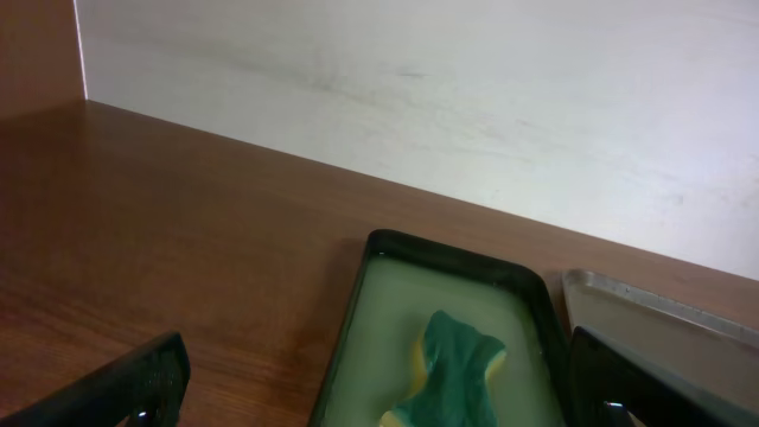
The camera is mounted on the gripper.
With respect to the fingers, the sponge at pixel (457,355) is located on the right.
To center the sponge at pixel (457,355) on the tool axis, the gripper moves 0.060 meters to the right and 0.156 meters down.
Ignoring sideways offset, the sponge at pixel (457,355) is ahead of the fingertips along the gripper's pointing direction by 0.147 meters.
